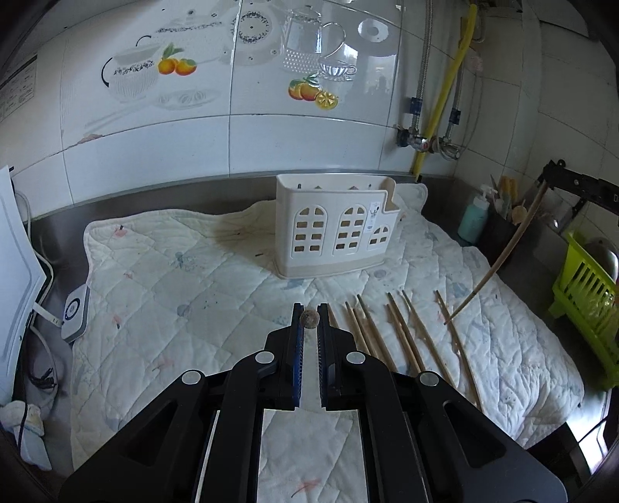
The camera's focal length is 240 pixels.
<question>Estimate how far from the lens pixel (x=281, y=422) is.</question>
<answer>About 7.3 in.</answer>
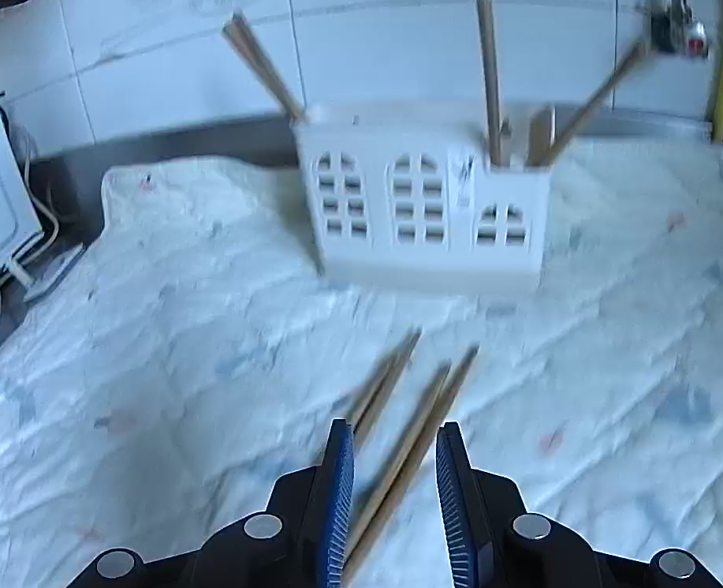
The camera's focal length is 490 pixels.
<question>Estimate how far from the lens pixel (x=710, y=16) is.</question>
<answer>About 13.0 in.</answer>
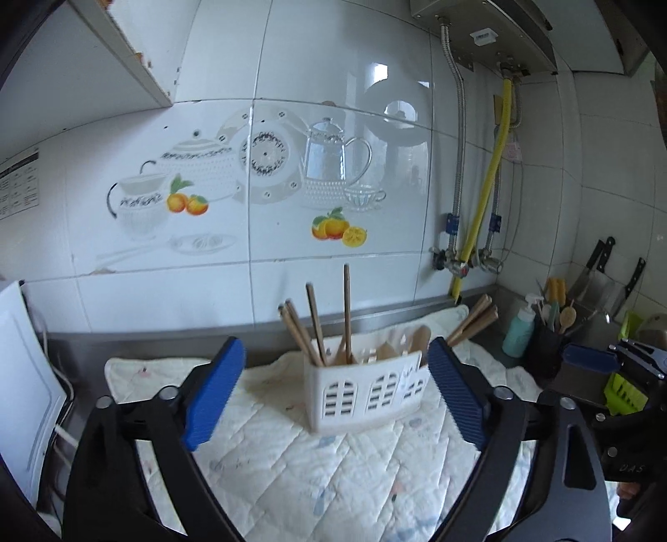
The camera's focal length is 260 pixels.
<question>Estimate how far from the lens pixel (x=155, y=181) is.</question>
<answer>About 11.2 in.</answer>
